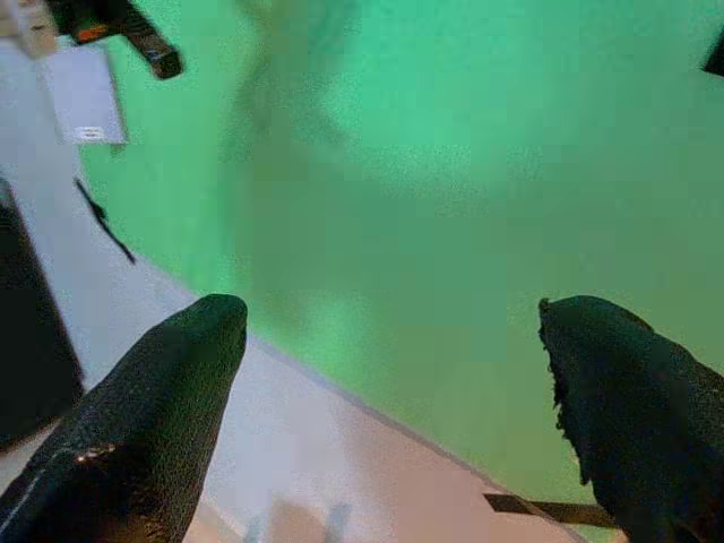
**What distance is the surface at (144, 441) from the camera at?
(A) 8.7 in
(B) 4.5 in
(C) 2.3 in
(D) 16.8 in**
(C)

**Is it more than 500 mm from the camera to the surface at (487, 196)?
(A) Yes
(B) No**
(B)

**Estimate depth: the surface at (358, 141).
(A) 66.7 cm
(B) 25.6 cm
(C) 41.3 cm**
(B)

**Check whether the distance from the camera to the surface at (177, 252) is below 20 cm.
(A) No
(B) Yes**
(A)

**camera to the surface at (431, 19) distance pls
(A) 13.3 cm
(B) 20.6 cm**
(B)

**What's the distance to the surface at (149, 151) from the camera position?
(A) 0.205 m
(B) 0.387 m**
(B)

